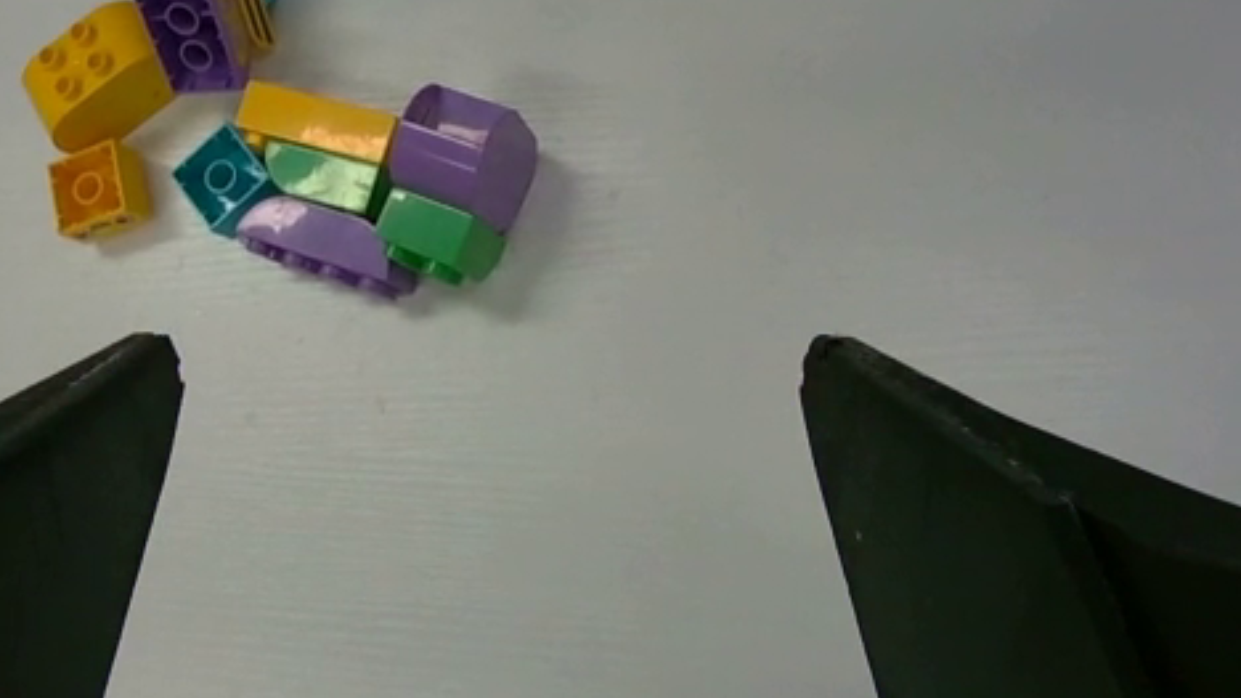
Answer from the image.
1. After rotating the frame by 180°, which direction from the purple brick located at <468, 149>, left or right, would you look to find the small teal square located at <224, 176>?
Right.
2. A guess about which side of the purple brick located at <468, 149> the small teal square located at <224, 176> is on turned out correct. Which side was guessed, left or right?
Left.
